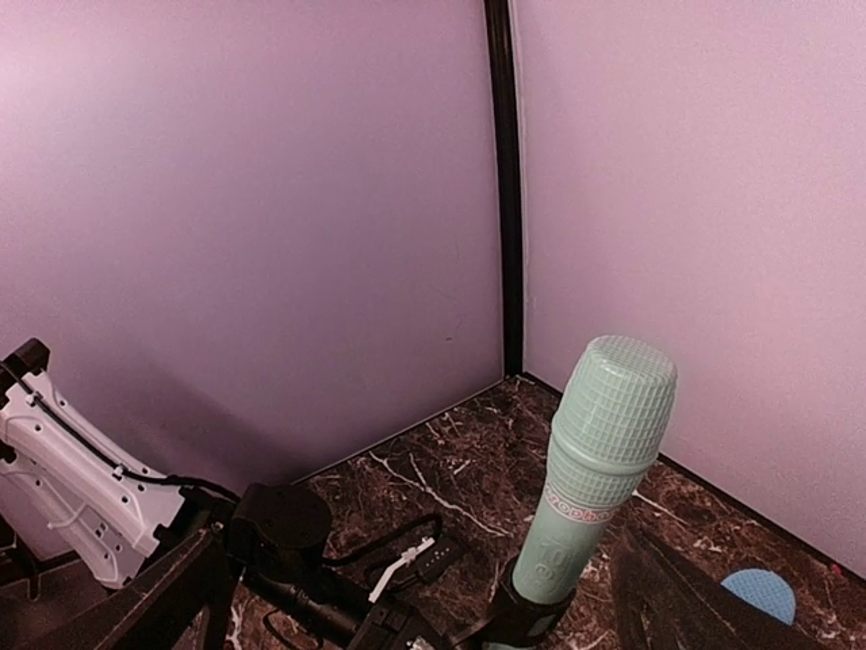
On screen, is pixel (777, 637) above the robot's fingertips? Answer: no
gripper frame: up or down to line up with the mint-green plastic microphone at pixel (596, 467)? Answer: down
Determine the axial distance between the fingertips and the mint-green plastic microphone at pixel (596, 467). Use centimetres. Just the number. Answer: 6.1
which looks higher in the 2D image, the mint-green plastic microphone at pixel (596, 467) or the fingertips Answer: the mint-green plastic microphone at pixel (596, 467)
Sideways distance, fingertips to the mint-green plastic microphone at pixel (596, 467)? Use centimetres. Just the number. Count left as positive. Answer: -6.6
